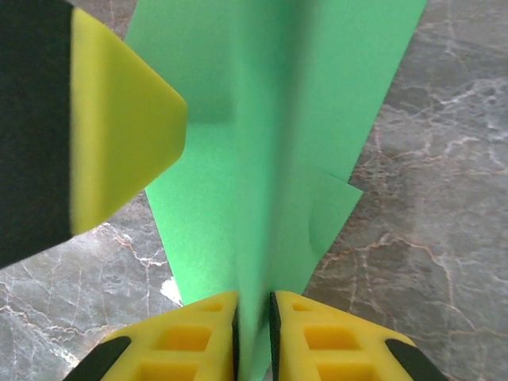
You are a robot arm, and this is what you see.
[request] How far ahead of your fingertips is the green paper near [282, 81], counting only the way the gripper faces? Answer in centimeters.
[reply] 3.3 centimeters
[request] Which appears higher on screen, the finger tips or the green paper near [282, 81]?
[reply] the green paper near [282, 81]
